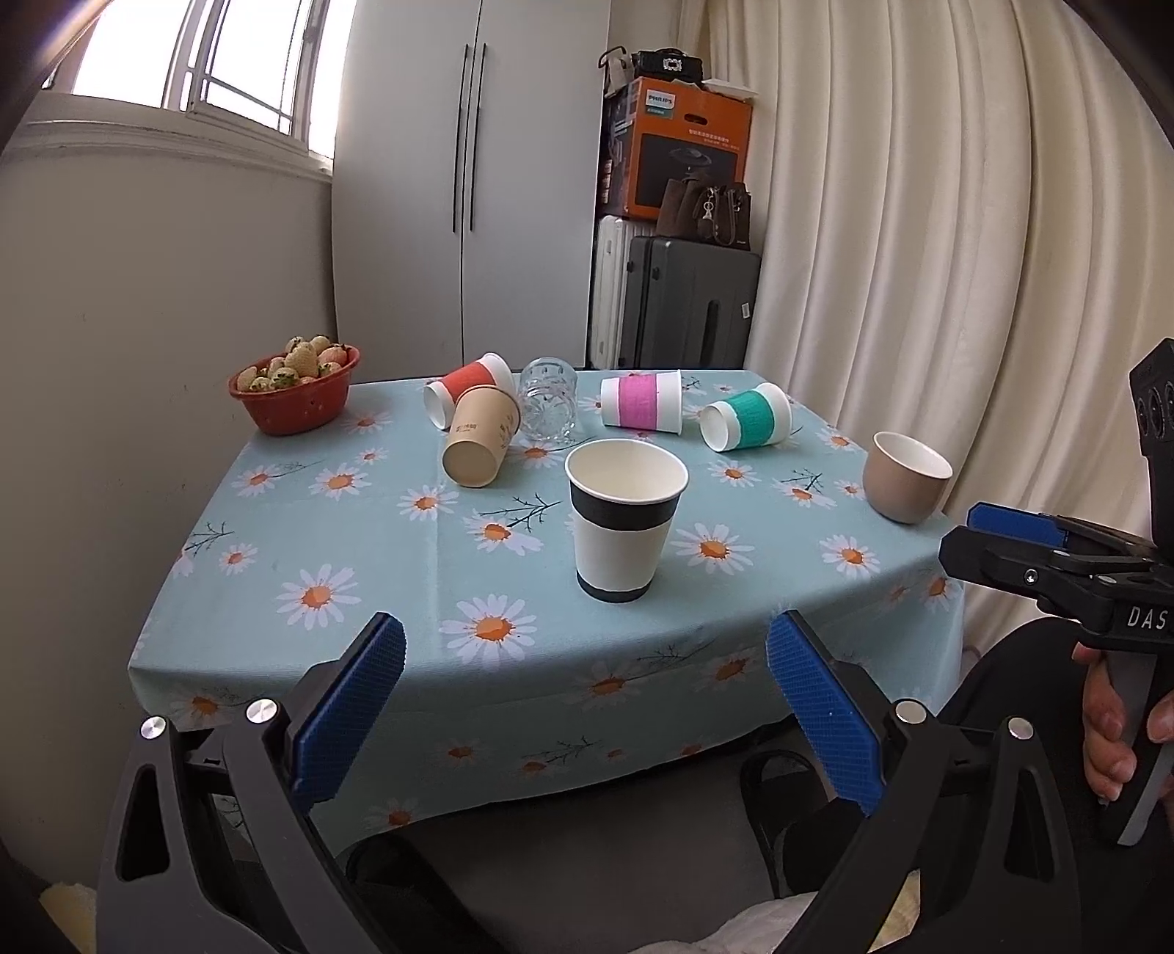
Query: From the camera's view, compared with the pink-sleeved cup at (641, 401), is the beige mug right or left?
Result: right
Query: Does the pink-sleeved cup at (641, 401) measure over 20cm across? True or false?
Result: false
Query: Direction check: does moving the red cup at (456, 378) to the green-sleeved cup at (745, 415) mean going left or right in the image?
Result: right
Query: Look at the tan cup at (481, 445): is the green-sleeved cup at (745, 415) to its left or its right in the photo?
Result: right
